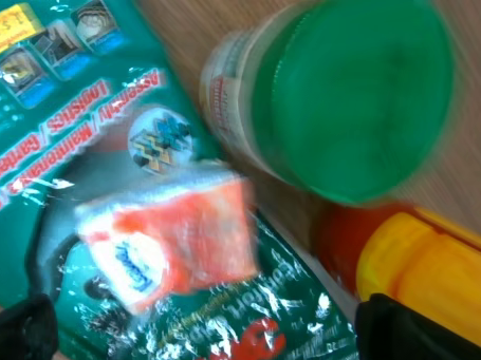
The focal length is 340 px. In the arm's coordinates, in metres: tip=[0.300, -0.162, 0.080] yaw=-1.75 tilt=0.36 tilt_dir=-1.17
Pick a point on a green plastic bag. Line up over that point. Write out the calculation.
Green plastic bag: pixel (33, 110)
Spot straight below the gripper: (168, 233)
Gap right in the image: about -0.050 m
Gap up in the image: about 0.052 m
Image right, in the arm's axes = (cos(yaw), sin(yaw)) = (cos(-1.75), sin(-1.75)) = (-0.178, -0.984)
Image up, in the arm's axes = (-sin(yaw), cos(yaw)) = (0.984, -0.178)
Move = gap right * image right + gap up * image up = -0.050 * (-0.178, -0.984) + 0.052 * (0.984, -0.178) = (0.060, 0.040) m
Target = tip + move = (0.300, -0.162) + (0.060, 0.040) = (0.360, -0.122) m
Length of the move = sqrt(0.060^2 + 0.040^2) = 0.072 m
Already lined up (within 0.02 m)? 0.072 >= 0.02, so no
